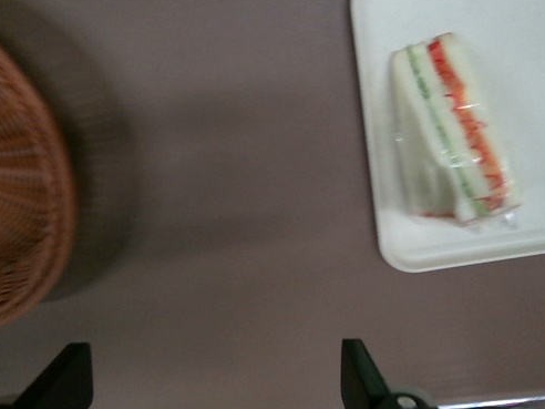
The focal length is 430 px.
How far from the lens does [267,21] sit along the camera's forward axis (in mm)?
335

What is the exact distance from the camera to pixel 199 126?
0.368m

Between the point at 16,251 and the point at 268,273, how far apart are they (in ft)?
0.765

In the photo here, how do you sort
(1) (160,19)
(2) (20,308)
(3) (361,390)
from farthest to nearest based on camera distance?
1. (2) (20,308)
2. (1) (160,19)
3. (3) (361,390)

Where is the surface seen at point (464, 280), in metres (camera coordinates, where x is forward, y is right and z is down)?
(0.410, 0.184, 0.073)

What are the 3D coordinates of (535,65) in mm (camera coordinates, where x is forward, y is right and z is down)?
(335, 210, -111)

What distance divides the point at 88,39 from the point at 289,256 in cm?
25.5

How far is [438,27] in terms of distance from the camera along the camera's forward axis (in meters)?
0.328

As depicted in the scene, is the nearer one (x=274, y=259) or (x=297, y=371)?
(x=274, y=259)

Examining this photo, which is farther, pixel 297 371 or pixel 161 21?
pixel 297 371

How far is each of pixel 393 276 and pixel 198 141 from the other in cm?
22.2

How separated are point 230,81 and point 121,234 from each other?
17.8cm

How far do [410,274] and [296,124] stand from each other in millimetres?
181

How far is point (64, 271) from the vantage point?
426 mm

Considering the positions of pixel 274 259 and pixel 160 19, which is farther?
pixel 274 259

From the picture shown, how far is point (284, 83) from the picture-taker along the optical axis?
35.1 cm

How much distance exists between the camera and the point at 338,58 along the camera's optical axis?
0.342m

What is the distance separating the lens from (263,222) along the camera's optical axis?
1.305 ft

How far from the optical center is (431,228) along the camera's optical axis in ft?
1.274

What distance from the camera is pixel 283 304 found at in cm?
42.9

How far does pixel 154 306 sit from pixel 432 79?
1.087 ft

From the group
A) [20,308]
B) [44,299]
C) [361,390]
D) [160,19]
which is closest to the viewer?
[361,390]

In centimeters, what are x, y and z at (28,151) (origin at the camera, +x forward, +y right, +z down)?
(36.5, -20.7, -4.5)
